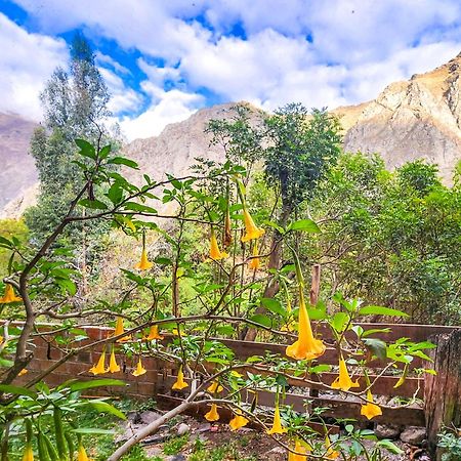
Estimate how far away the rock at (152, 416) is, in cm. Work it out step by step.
Endpoints: (141, 423), (160, 414)
Actual size ≈ 13.0 cm
Apparent size = √((160 − 141)² + (423 − 414)²) = 21 px
Focal length ≈ 400 px
Depth = focal length × actual size ÷ apparent size = 400 × 13.0 ÷ 21 = 247.6 cm
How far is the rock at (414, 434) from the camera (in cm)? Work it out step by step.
Endpoints: (399, 436), (426, 436)
Actual size ≈ 12.6 cm
Apparent size = 426 − 399 = 27 px
Depth = focal length × actual size ÷ apparent size = 400 × 12.6 ÷ 27 = 186.7 cm
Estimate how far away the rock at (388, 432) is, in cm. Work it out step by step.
Endpoints: (374, 431), (400, 432)
Actual size ≈ 12.8 cm
Apparent size = √((400 − 374)² + (432 − 431)²) = 26 px
Depth = focal length × actual size ÷ apparent size = 400 × 12.8 ÷ 26 = 196.9 cm
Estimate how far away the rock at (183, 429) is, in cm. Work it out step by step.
Endpoints: (176, 429), (190, 429)
Actual size ≈ 7.5 cm
Apparent size = 190 − 176 = 14 px
Depth = focal length × actual size ÷ apparent size = 400 × 7.5 ÷ 14 = 214.3 cm
